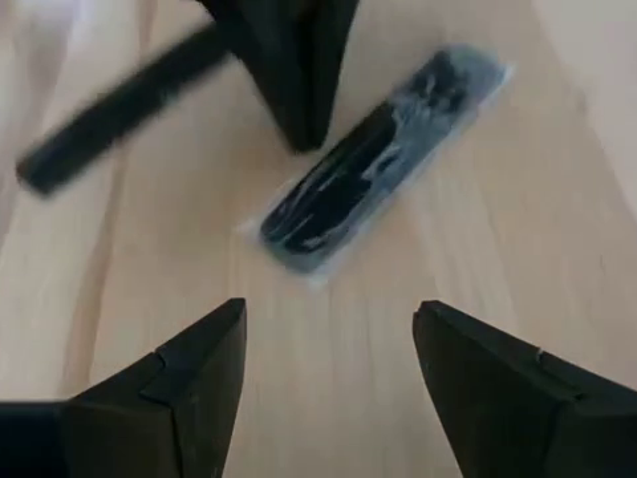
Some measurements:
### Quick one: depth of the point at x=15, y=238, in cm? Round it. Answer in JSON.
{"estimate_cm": 16}

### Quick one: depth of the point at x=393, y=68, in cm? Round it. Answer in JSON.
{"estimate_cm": 20}

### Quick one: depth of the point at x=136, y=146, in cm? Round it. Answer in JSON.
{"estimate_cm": 18}

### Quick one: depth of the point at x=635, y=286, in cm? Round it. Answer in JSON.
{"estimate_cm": 14}

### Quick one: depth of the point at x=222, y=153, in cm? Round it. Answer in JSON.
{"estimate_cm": 18}

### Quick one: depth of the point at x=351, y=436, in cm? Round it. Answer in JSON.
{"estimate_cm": 13}

